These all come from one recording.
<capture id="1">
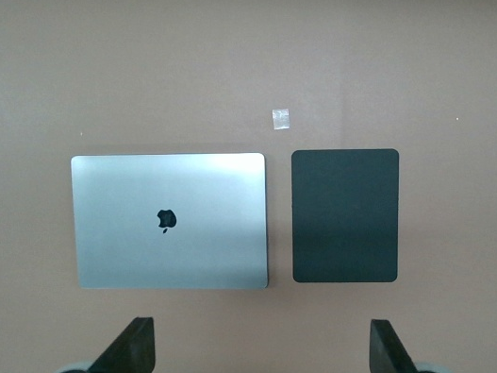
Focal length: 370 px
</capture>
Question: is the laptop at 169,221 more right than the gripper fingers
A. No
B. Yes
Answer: A

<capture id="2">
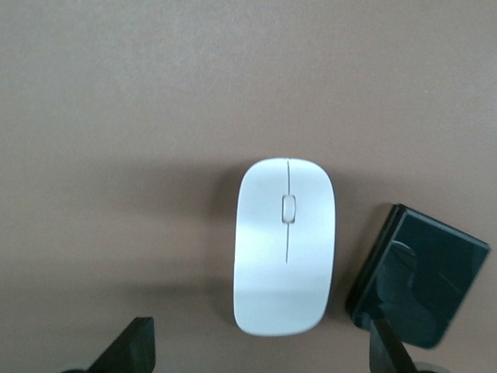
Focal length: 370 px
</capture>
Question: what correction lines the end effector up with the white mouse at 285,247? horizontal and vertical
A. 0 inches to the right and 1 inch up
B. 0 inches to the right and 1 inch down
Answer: A

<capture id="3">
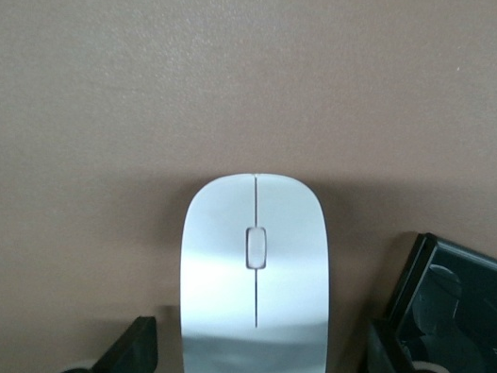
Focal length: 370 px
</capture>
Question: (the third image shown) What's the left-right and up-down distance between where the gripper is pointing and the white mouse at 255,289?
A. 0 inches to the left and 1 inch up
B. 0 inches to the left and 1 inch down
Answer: A

